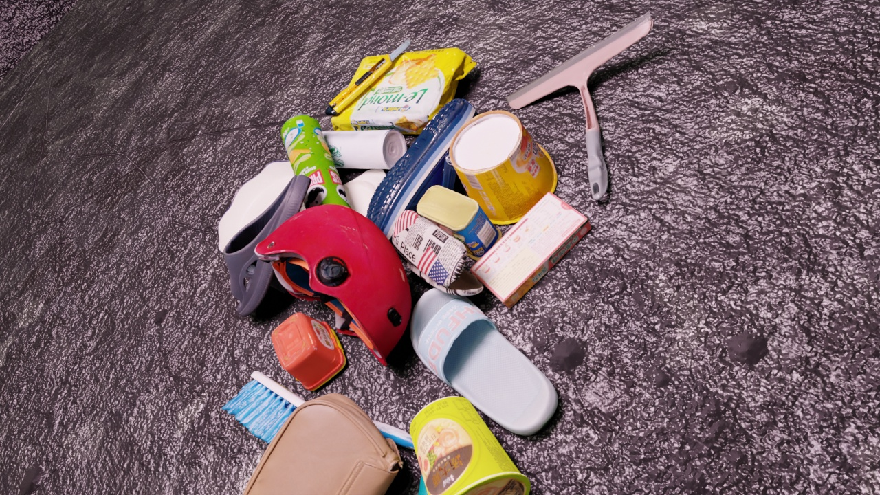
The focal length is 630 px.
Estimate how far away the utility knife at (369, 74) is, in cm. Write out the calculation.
Edges: (326, 114), (411, 41)
Real span across the line of sight ≈ 19.6 cm
Span in the image = √((411 − 326)² + (114 − 41)²) = 112 px
Depth = focal length × real span ÷ span in the image = 630 × 19.6 ÷ 112 = 110.2 cm
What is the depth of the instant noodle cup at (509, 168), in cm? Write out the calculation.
Edges: (466, 123), (534, 205)
Real span across the line of sight ≈ 15.1 cm
Span in the image = √((534 − 466)² + (205 − 123)²) = 107 px
Depth = focal length × real span ÷ span in the image = 630 × 15.1 ÷ 107 = 88.9 cm
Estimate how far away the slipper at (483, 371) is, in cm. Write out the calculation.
Edges: (415, 305), (548, 421)
Real span across the line of sight ≈ 21.8 cm
Span in the image = √((548 − 415)² + (421 − 305)²) = 176 px
Depth = focal length × real span ÷ span in the image = 630 × 21.8 ÷ 176 = 78.0 cm
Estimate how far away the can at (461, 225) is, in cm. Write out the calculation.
Edges: (426, 190), (492, 245)
Real span across the line of sight ≈ 12.2 cm
Span in the image = √((492 − 426)² + (245 − 190)²) = 86 px
Depth = focal length × real span ÷ span in the image = 630 × 12.2 ÷ 86 = 89.4 cm
